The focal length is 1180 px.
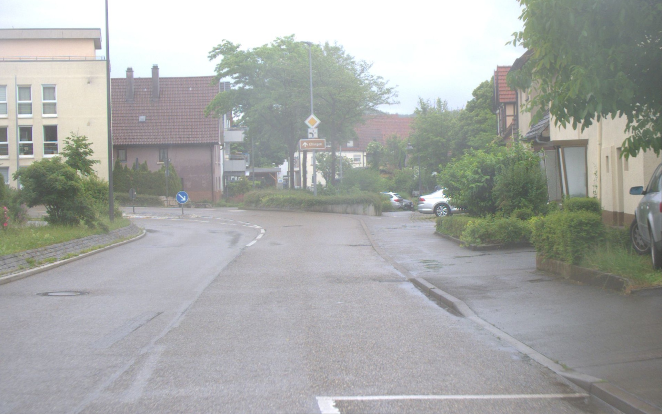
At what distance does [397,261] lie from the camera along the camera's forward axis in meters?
23.8

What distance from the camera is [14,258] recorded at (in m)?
20.8

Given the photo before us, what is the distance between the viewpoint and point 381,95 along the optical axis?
6023cm

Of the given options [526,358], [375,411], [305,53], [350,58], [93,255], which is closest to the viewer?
[375,411]

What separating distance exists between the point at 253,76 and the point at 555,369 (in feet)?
185

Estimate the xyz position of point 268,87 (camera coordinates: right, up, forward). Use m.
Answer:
(-3.31, 6.30, 65.08)

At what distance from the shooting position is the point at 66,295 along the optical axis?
56.4ft

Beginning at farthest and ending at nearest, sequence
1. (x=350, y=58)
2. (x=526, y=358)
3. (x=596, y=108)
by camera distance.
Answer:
(x=350, y=58) > (x=596, y=108) > (x=526, y=358)

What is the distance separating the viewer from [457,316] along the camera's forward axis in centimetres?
1425

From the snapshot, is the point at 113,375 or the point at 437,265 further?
the point at 437,265

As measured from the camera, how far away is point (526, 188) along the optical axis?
27778mm

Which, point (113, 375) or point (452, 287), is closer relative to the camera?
point (113, 375)

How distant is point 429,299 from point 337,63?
4634 cm

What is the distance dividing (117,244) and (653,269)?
1844cm

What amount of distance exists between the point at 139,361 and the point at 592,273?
755 centimetres

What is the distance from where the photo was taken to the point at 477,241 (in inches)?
1026

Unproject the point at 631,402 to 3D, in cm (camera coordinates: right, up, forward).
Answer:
(206, -135, 807)

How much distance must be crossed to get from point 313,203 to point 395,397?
1996 inches

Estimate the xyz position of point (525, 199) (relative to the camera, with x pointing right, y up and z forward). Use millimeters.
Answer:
(4647, 65, 27828)

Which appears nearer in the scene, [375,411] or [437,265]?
[375,411]

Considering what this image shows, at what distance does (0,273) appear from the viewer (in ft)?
62.1

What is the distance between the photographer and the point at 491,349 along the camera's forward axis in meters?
11.2

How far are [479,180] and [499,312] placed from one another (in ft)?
51.5
